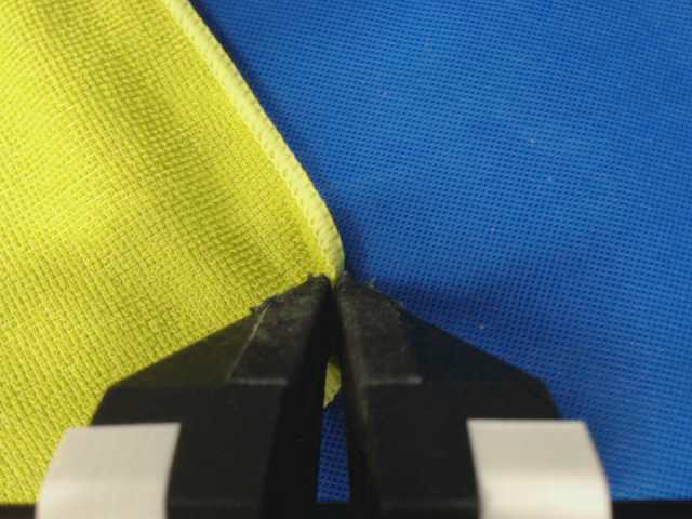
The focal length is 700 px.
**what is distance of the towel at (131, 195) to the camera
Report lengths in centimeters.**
16.7

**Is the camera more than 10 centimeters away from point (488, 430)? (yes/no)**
No.

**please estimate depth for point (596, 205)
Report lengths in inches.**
6.9

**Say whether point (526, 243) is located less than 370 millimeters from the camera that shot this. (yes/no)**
Yes.

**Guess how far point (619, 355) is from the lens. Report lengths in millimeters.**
168

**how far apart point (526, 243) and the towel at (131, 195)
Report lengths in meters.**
0.096

